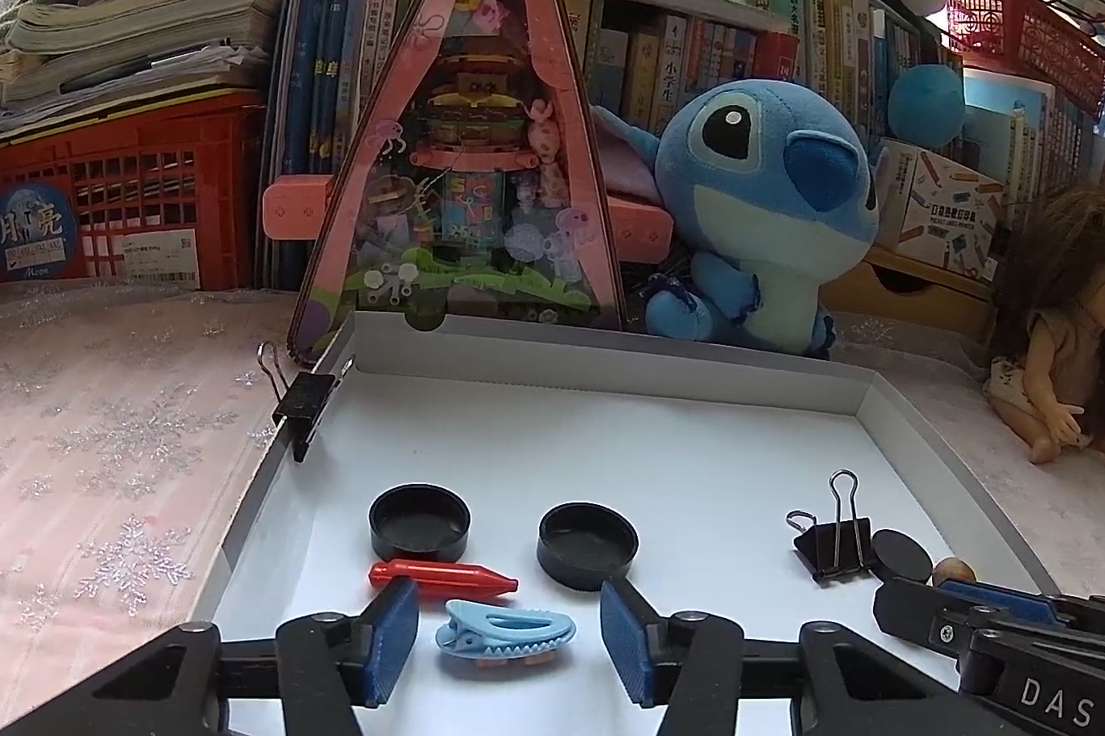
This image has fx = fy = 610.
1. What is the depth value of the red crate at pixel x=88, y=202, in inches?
Approx. 12.7 inches.
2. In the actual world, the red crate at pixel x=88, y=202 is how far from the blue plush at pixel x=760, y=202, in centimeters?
Approx. 43.3 centimeters.
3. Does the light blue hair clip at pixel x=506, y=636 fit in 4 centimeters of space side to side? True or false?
True.
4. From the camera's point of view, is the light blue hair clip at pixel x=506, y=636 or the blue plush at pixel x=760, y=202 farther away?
The blue plush.
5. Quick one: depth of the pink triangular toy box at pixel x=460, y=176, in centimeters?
Approx. 28.5 centimeters.
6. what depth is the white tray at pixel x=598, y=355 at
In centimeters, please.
Approx. 30.4 centimeters.
